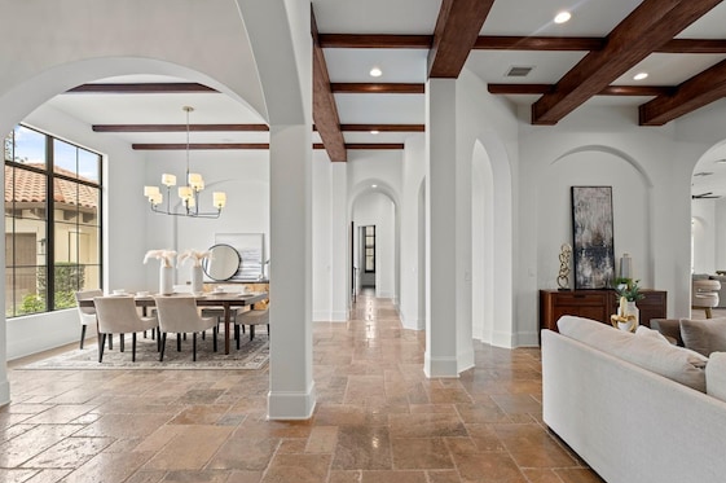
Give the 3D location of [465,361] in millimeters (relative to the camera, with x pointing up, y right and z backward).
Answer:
(-1292, 1098, -4430)

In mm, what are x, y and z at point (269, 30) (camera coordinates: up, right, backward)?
(1304, -575, -2655)

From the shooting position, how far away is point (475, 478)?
2254 millimetres

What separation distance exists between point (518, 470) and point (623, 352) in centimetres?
88

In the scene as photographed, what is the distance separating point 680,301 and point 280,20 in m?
6.26

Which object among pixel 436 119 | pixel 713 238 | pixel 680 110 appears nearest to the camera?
pixel 436 119

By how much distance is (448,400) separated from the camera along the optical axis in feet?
11.4

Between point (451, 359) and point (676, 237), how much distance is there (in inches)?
159

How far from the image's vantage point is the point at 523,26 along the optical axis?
3.76 metres

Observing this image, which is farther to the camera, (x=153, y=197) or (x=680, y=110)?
(x=153, y=197)

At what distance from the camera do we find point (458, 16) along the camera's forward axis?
10.4 ft

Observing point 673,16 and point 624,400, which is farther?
point 673,16

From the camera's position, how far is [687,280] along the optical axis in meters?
5.74

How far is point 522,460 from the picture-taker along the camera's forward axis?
8.02 feet

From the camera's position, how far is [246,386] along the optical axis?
13.0 ft

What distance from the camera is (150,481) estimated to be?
2.29 meters

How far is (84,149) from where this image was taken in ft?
22.5

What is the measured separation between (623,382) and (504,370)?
250 cm

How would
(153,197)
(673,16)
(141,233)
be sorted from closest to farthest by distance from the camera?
(673,16)
(153,197)
(141,233)

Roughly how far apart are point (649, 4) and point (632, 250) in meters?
3.63

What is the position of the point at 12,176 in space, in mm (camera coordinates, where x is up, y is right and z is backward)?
(826, -4508, -5535)

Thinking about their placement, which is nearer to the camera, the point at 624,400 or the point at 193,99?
the point at 624,400

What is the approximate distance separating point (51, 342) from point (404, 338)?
4.91 m
